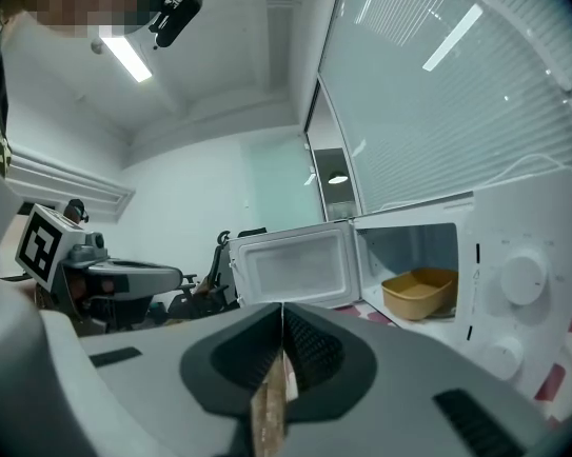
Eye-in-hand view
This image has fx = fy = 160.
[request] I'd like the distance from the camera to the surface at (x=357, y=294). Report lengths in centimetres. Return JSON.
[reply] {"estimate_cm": 41.9}
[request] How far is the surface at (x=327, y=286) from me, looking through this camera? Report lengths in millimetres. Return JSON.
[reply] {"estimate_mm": 432}
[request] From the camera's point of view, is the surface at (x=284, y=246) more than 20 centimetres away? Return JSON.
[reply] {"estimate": true}
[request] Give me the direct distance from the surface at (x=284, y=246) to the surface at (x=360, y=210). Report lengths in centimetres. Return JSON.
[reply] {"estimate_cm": 80.0}
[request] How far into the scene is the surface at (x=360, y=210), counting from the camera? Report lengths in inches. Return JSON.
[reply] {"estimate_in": 40.2}
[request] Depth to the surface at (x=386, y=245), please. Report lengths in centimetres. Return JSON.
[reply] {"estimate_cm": 43.5}
